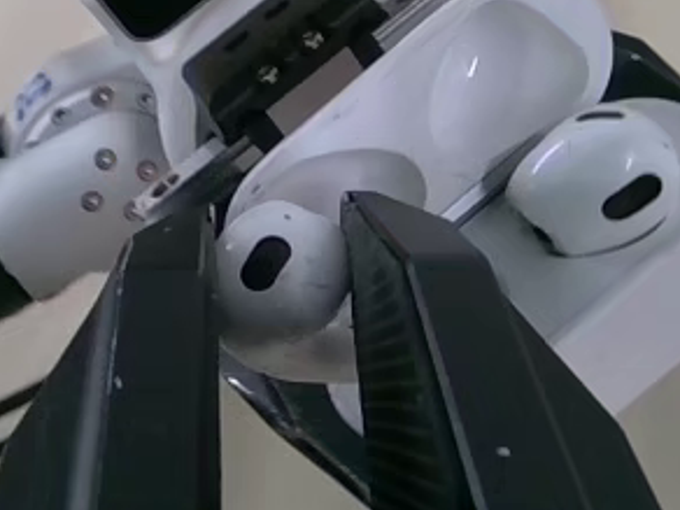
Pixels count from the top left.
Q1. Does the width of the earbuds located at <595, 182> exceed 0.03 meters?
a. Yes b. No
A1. b. No

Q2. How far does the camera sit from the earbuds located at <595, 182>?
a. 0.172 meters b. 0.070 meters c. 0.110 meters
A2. c. 0.110 meters

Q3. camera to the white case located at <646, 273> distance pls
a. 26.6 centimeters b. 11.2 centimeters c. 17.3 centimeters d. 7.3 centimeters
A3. b. 11.2 centimeters

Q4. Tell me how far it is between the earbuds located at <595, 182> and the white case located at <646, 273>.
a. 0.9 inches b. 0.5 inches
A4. b. 0.5 inches

